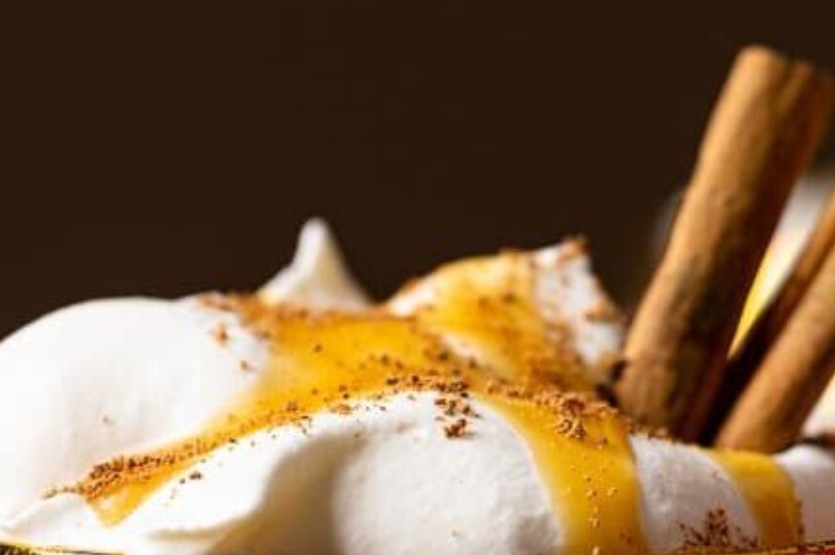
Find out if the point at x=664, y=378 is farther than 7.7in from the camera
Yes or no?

yes

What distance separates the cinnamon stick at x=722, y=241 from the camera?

about 44.6cm

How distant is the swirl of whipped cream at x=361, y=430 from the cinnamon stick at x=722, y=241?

about 5.3cm

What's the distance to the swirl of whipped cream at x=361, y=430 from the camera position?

about 40.4cm

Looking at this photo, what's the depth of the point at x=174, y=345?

about 41.9cm

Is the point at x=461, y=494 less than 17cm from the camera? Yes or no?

no

